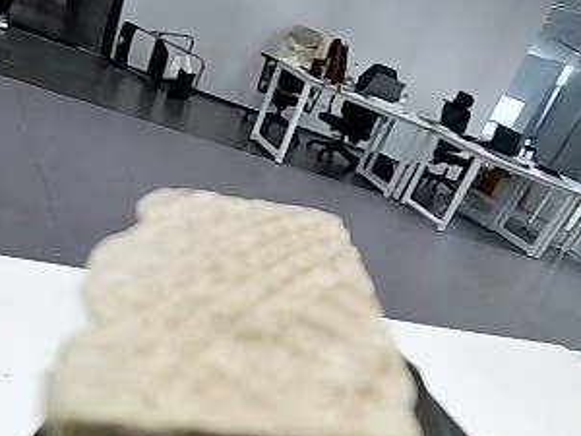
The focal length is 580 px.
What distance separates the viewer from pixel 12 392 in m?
0.376

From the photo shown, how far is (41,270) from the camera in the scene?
54.4 cm

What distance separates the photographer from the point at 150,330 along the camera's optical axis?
0.183ft

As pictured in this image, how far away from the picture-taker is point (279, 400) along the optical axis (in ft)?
0.168

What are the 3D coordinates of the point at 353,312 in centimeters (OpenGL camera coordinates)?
(0.7, -1.0, -6.2)

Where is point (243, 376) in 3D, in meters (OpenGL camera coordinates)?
(-0.004, -0.015, -0.053)

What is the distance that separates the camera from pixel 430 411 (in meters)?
0.067

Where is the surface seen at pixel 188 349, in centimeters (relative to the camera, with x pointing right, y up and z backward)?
(-1.0, -1.2, -5.4)

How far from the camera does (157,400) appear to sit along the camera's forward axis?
0.049 m

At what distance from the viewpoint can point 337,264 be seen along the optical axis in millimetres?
70

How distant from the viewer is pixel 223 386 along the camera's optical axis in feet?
0.169

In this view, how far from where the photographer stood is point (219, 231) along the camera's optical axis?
0.071m
